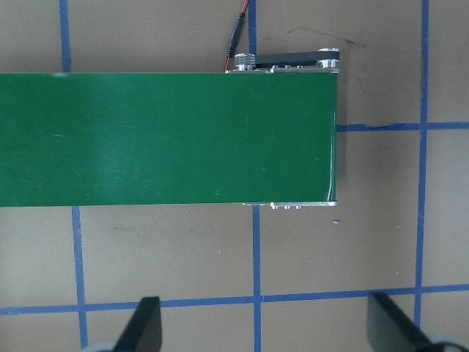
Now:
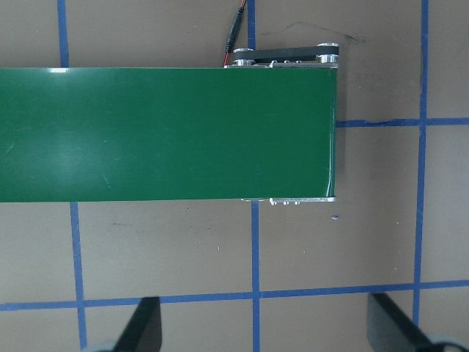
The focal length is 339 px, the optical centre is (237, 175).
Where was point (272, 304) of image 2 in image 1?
[273, 308]
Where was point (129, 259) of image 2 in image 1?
[130, 263]
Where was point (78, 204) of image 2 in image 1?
[80, 208]
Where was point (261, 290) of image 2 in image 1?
[262, 294]
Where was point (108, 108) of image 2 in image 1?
[110, 112]
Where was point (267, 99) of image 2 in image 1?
[268, 104]
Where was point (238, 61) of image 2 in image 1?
[239, 67]
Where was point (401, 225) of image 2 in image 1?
[402, 229]
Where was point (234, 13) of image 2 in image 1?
[236, 18]
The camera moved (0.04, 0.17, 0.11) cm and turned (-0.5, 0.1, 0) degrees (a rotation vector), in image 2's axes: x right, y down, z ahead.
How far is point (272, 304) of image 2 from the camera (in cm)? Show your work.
In image 1: (273, 308)
Lens distortion: small
Corrected for the turn = (273, 308) rotated by (0.5, -0.1, 0) degrees = (272, 305)
Disparity in y = 305 − 304 = 1 px, too small to triangulate
Estimated depth ≈ 49.0 cm
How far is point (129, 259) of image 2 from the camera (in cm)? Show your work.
In image 1: (130, 263)
Lens distortion: small
Corrected for the turn = (130, 263) rotated by (0.5, -0.1, 0) degrees = (130, 260)
Disparity in x = 130 − 129 = 1 px, too small to triangulate
Estimated depth ≈ 47.0 cm
